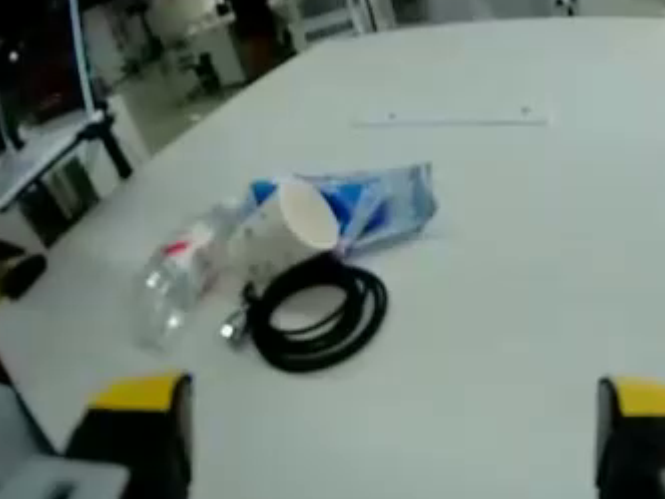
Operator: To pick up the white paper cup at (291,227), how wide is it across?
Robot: 5.8 centimeters
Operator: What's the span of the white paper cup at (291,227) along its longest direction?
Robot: 9.5 centimeters
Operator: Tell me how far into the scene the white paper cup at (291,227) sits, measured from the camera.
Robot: 30.7 centimeters
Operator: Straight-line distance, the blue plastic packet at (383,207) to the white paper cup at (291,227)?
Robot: 12.5 centimeters
